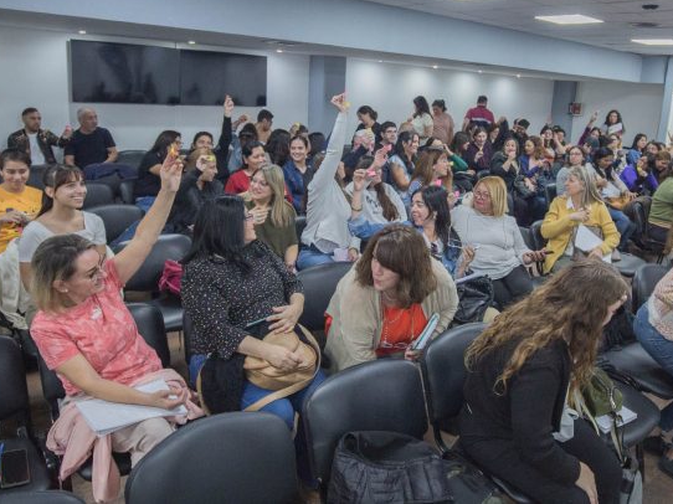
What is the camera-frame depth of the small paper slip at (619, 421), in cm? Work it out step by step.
Opposite edges: (599, 428), (636, 412)
Physical size parallel to the image plane ≈ 16.0 cm
Apparent size = sqrt((636 - 599)^2 + (428 - 412)^2) = 40 px
Focal length ≈ 610 px
Distance from the camera = focal length * physical size / apparent size = 610 * 16.0 / 40 = 244.0 cm
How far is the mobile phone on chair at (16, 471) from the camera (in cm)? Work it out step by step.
Opposite edges: (14, 449), (14, 488)
Physical size parallel to the image plane ≈ 12.8 cm
Apparent size = 488 - 449 = 39 px
Distance from the camera = focal length * physical size / apparent size = 610 * 12.8 / 39 = 200.2 cm
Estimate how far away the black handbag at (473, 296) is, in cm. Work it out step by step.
Opposite edges: (472, 274), (472, 323)
Physical size parallel to the image plane ≈ 28.6 cm
Apparent size = 323 - 274 = 49 px
Distance from the camera = focal length * physical size / apparent size = 610 * 28.6 / 49 = 356.0 cm
